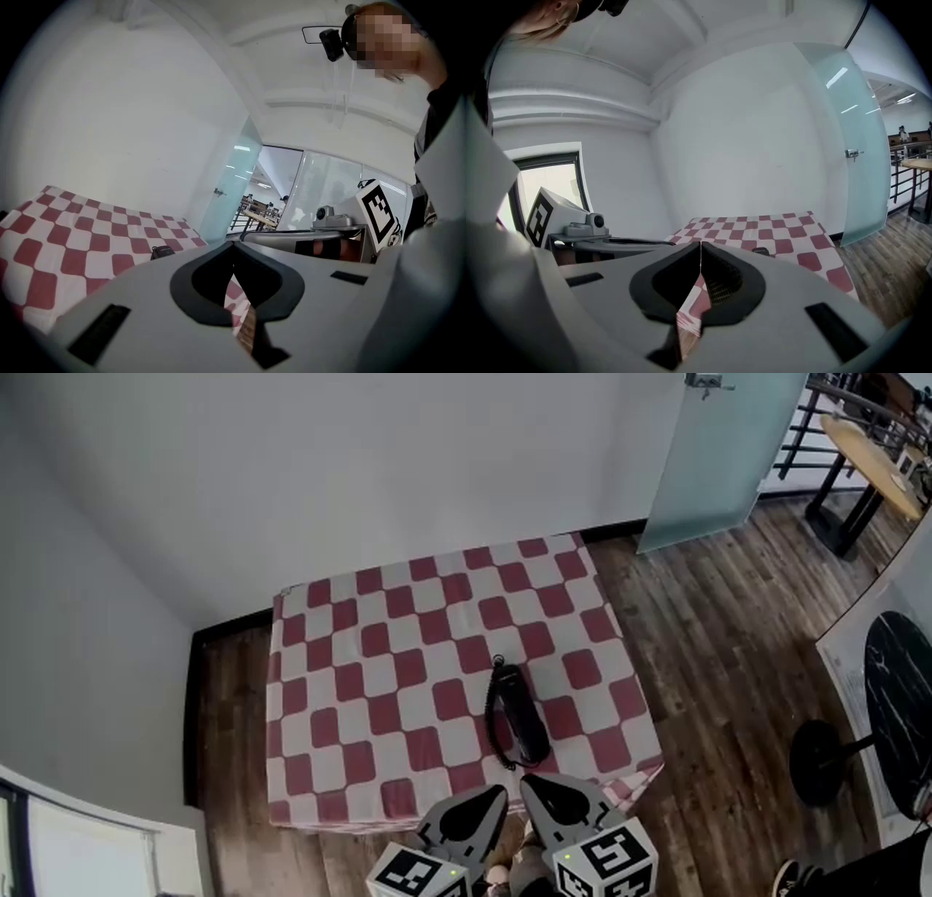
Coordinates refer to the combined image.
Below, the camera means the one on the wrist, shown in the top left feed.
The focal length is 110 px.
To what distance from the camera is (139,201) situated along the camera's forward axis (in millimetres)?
899

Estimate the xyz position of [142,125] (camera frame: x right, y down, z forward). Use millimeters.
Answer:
(-799, -547, 739)

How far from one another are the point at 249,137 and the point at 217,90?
36.60 inches

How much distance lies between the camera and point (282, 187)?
107.95 inches

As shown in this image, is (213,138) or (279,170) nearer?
(213,138)

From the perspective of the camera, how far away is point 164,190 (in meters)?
1.09

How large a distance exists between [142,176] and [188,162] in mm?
520

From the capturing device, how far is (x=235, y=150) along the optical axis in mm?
1681

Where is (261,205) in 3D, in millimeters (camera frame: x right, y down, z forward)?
(839, 527, 3140)

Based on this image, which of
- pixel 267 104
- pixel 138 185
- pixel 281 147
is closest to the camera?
pixel 138 185

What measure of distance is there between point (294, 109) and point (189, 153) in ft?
8.63

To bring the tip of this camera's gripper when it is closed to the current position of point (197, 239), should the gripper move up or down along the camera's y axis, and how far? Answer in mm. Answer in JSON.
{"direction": "down", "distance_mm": 224}

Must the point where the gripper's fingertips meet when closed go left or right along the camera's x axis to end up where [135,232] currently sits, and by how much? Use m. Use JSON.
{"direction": "left", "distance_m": 0.396}

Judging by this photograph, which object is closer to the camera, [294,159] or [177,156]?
[177,156]

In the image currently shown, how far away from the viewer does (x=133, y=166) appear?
0.78m

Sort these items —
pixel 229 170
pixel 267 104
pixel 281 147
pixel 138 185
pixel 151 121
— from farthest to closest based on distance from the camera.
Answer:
pixel 267 104, pixel 281 147, pixel 229 170, pixel 138 185, pixel 151 121

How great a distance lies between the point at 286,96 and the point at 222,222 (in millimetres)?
3015

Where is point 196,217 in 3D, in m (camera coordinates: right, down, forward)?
(-0.537, 0.443, 1.528)

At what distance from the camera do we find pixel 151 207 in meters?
1.01

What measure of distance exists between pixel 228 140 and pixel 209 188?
779 mm

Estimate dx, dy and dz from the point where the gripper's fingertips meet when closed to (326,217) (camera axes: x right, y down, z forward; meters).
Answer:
(0.120, -0.012, 0.011)

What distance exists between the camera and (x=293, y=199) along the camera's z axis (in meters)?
1.76

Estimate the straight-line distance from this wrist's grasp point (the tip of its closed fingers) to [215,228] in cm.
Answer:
187.8

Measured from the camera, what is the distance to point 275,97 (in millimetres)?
2035

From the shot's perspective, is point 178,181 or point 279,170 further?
point 279,170

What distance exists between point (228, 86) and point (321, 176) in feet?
6.77

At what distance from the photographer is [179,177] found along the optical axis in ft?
3.91
